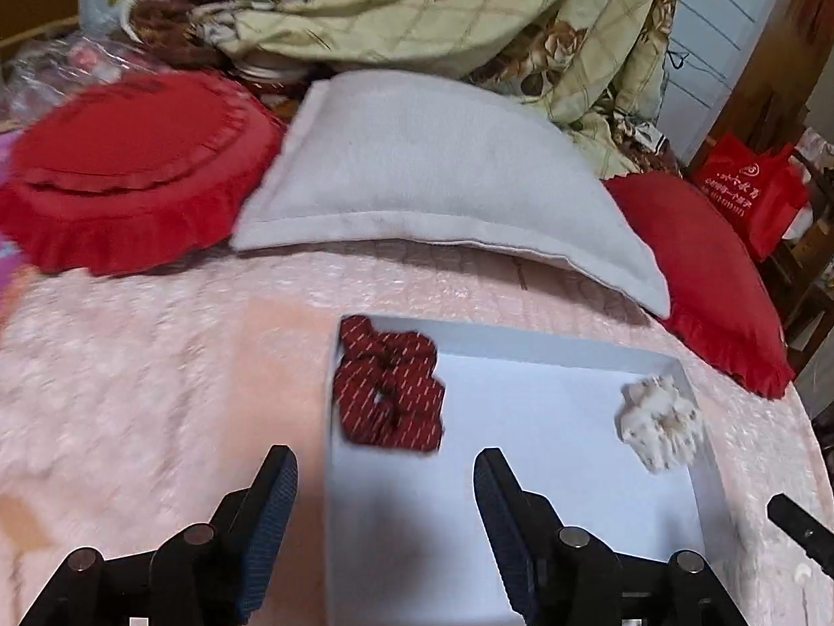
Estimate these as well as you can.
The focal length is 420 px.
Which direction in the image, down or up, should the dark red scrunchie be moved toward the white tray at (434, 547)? down
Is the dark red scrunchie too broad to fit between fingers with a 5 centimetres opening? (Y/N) Y
